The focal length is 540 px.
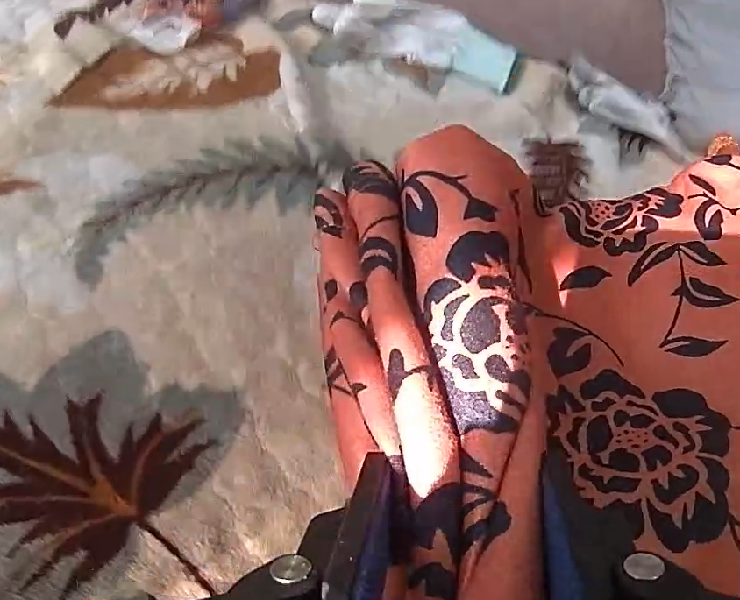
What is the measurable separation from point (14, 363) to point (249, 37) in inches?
11.60

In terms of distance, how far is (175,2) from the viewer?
0.366m

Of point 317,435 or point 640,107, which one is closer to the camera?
point 317,435

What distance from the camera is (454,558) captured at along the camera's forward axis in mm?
94

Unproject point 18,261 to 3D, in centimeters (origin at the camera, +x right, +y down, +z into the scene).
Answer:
(-17.1, -2.0, 21.9)

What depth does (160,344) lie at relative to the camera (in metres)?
0.216

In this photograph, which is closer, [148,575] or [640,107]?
[148,575]

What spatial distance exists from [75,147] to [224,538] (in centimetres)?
22.9

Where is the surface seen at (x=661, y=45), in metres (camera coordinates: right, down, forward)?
(0.277, -0.261, 0.434)

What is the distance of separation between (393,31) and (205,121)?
18.9 cm

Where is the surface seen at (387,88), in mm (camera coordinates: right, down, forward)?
(9, -156, 376)

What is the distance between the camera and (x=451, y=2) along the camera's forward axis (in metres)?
0.426

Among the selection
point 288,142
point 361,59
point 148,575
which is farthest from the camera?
point 361,59

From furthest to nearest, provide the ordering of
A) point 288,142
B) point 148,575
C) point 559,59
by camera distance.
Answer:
point 559,59 > point 288,142 > point 148,575

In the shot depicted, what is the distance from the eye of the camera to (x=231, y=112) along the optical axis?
316mm

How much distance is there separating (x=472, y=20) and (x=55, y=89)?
13.62 inches

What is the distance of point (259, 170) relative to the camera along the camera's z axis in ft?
0.961

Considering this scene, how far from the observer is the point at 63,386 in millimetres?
193

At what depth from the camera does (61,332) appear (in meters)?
0.206

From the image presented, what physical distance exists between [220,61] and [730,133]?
1.362 feet

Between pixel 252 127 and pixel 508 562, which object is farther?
pixel 252 127

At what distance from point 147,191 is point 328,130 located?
118 mm

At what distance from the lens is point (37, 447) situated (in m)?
0.175
